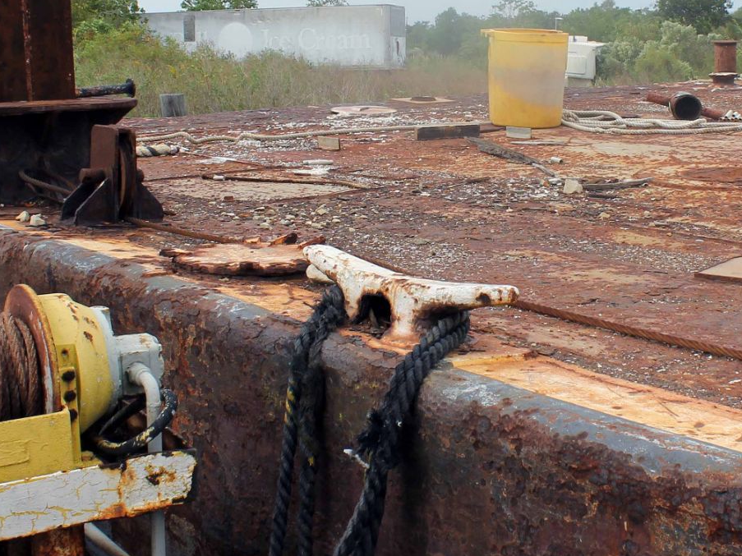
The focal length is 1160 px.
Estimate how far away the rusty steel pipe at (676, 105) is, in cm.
750.4
